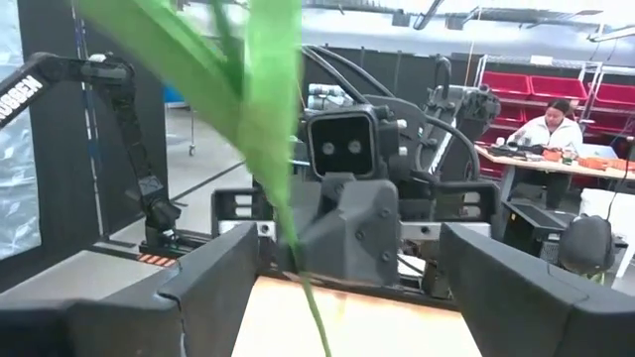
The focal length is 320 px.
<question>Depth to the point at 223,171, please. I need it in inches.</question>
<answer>The point at 223,171 sits about 155.8 in away.</answer>
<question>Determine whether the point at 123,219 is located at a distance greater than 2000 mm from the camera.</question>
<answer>yep</answer>
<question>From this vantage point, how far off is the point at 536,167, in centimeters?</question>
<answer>Looks like 260.6 cm.</answer>
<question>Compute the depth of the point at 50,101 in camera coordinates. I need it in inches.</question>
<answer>About 72.1 in.</answer>
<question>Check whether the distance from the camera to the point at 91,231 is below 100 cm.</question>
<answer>nope</answer>
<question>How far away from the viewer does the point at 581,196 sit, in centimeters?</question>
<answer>Close to 241.6 cm.</answer>
